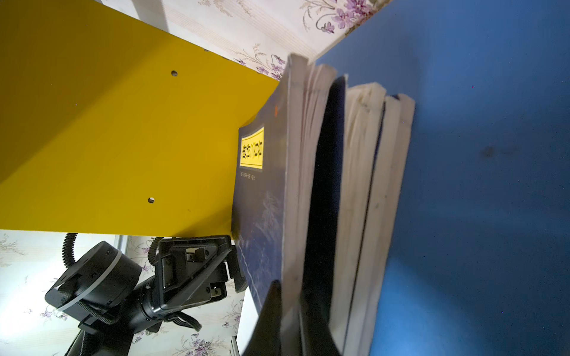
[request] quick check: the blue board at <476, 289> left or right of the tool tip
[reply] right
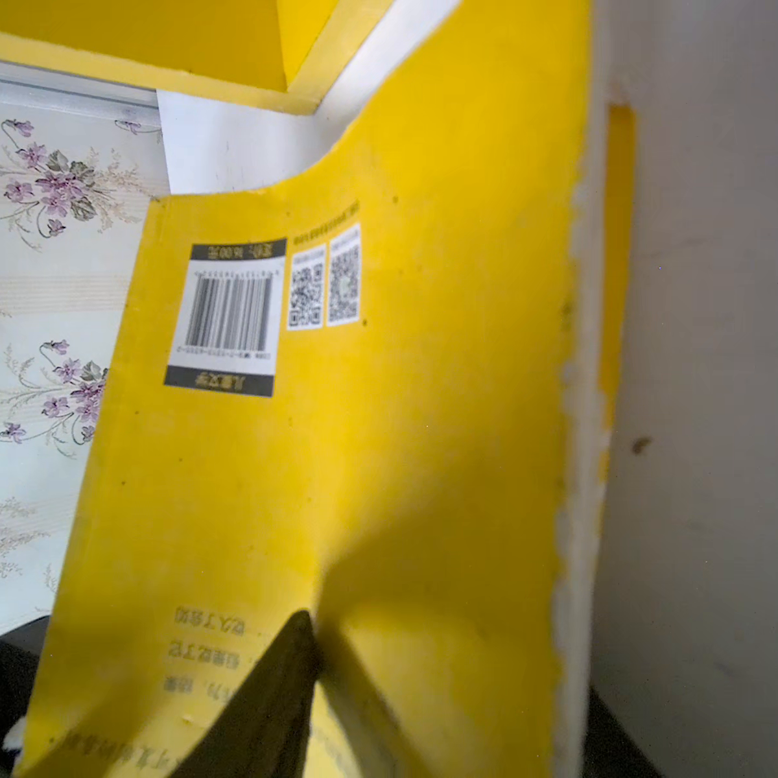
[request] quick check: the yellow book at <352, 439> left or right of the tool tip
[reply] left
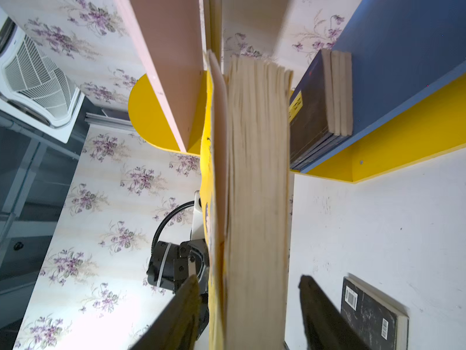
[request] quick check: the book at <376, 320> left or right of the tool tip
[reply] right
